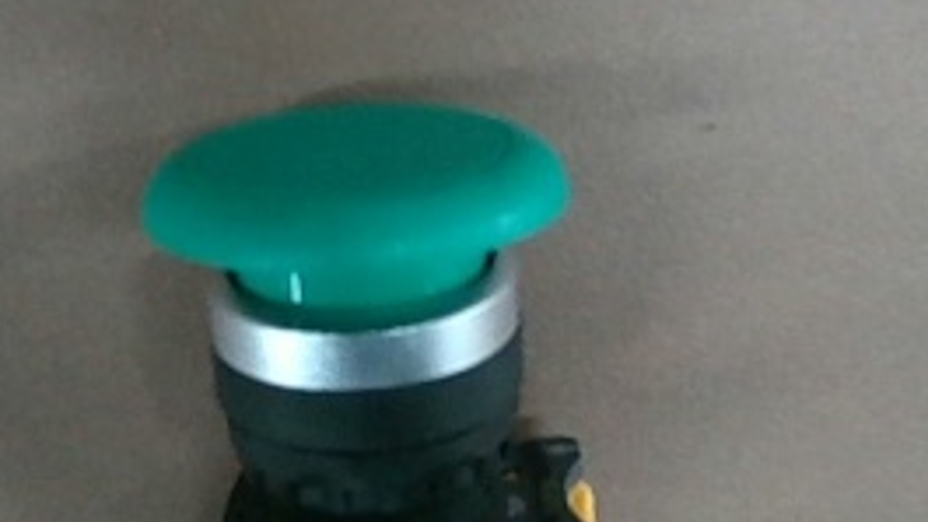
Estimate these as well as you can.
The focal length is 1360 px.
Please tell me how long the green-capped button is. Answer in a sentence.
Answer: I'd guess 1.6 inches.
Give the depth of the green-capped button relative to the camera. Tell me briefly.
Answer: 4.9 inches.
